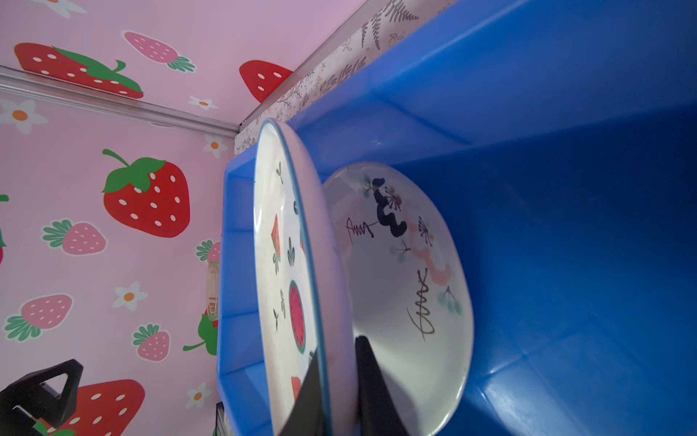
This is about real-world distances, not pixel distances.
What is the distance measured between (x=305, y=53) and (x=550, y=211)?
373mm

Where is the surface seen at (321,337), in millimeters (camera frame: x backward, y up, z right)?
(-66, -32, -6)

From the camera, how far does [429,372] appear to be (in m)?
0.158

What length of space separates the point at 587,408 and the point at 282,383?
0.608ft

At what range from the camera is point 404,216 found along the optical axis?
177 millimetres

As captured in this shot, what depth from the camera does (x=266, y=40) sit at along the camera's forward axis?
35.2cm

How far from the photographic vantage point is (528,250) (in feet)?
0.427

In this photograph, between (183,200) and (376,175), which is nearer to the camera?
(376,175)

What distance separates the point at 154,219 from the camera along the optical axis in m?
0.603

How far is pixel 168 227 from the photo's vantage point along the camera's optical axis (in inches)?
24.46

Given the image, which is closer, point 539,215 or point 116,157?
point 539,215

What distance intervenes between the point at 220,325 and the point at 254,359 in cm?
6.0

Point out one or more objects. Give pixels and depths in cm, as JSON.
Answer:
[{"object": "cream plate", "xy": [407, 264], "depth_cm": 17.7}]

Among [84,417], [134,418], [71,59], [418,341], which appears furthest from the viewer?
[134,418]

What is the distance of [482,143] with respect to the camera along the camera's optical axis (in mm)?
148

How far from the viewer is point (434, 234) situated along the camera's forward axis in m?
0.152

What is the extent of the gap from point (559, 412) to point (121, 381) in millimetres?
812

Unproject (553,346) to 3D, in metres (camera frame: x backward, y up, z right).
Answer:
(-0.121, -0.062, 0.103)
